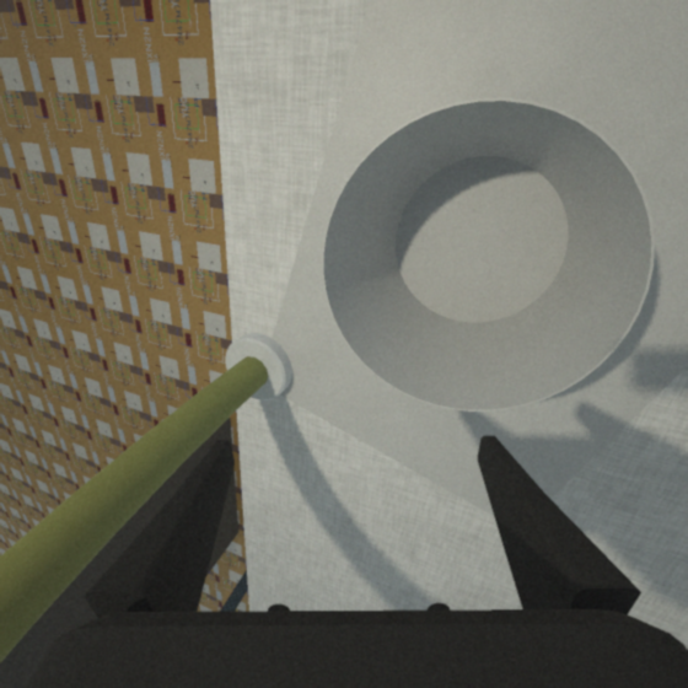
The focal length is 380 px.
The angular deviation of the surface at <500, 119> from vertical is 10 degrees.
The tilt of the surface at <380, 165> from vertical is 10 degrees.
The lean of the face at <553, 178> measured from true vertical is 13 degrees.
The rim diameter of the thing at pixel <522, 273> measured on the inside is 20 cm.
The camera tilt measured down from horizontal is 58 degrees.
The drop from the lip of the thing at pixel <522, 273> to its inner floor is 12 cm.
